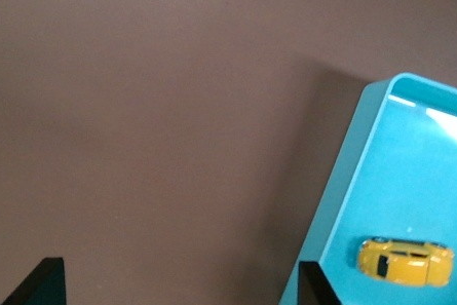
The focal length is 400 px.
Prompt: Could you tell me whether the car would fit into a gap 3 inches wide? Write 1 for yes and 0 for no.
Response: 1

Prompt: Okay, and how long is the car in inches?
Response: 4.1 inches

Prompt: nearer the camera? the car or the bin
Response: the bin

